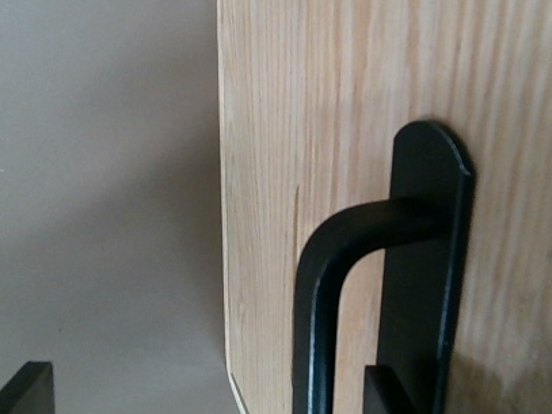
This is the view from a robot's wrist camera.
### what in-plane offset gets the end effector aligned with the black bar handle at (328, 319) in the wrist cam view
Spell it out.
right: three centimetres, up: three centimetres

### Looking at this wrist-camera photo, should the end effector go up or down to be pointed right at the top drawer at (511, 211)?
up

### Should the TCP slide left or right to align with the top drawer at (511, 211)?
right

